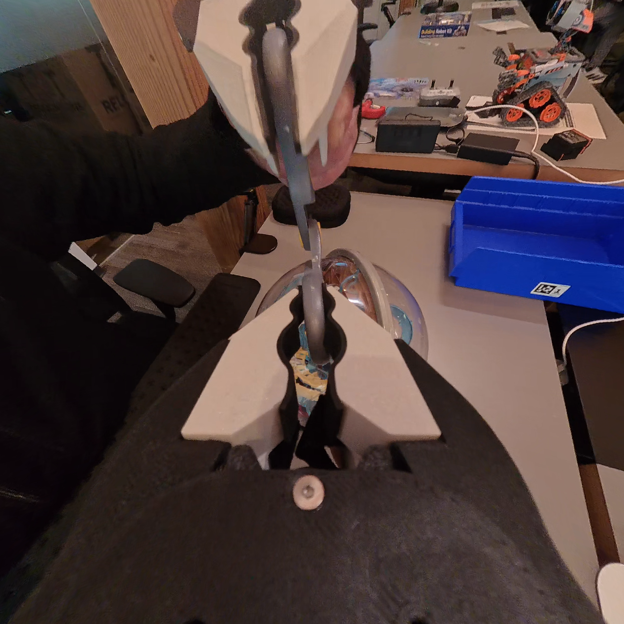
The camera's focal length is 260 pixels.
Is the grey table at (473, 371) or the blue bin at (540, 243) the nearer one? grey table
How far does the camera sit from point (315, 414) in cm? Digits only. 15.1
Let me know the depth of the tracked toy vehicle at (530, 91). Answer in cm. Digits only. 59.1
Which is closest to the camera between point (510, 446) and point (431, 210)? point (510, 446)
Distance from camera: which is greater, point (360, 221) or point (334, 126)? point (360, 221)
